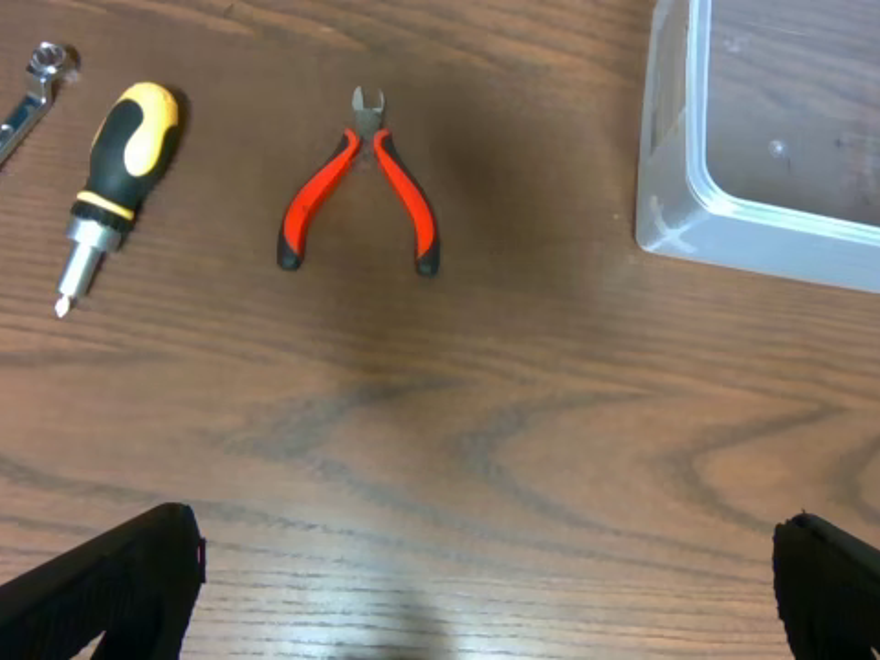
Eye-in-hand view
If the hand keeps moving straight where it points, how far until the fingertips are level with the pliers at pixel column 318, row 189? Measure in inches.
9.3 in
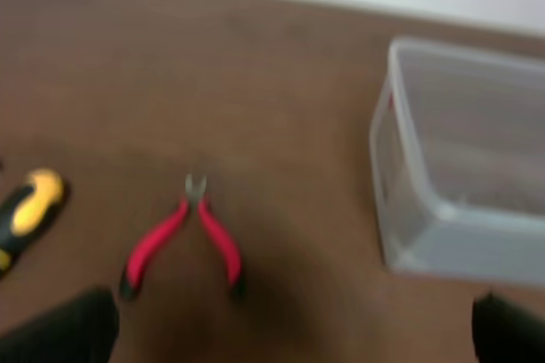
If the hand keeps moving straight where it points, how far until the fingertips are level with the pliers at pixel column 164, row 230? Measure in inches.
6.2 in
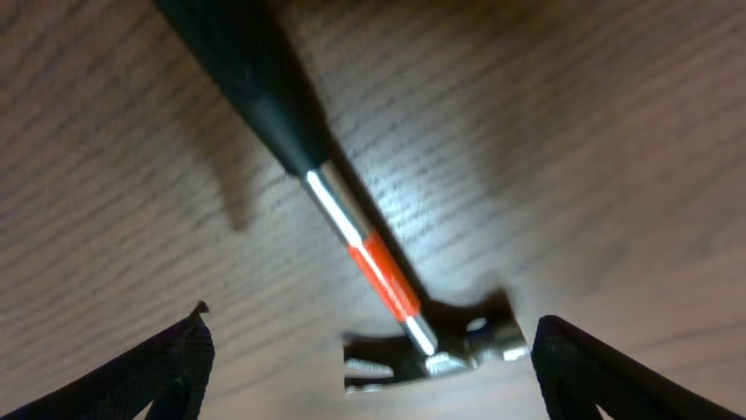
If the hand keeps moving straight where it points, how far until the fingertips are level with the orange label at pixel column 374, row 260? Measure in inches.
0.8 in
